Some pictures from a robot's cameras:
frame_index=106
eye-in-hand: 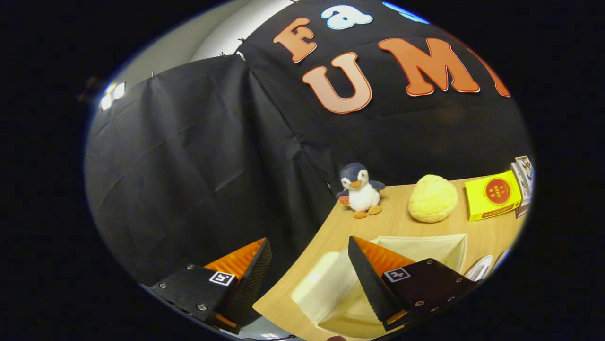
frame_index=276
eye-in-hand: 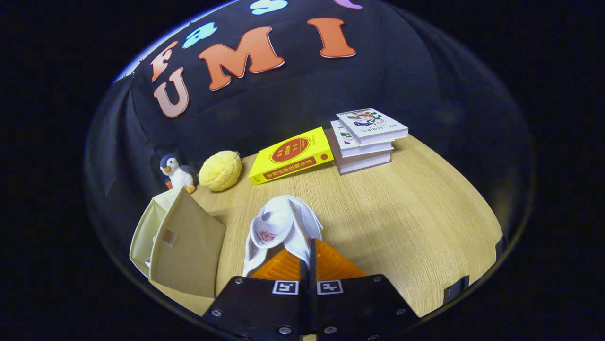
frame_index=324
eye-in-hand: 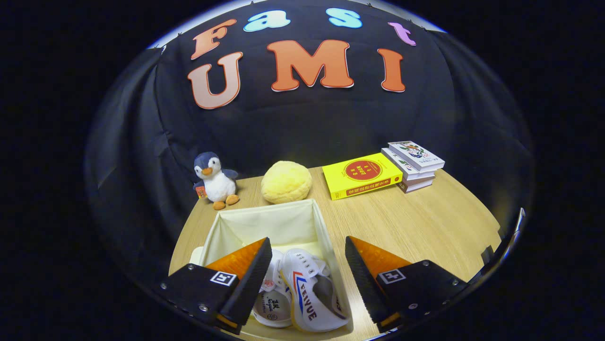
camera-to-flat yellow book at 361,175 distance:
505 millimeters
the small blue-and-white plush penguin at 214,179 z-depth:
478 millimeters
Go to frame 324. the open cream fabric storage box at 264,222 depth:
282 millimeters
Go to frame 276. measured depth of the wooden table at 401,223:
244 millimeters
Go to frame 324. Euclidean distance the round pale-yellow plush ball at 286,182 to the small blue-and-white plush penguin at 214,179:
269 millimeters
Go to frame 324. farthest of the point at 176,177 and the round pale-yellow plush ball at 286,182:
the point at 176,177
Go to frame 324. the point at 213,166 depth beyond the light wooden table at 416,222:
103 millimeters
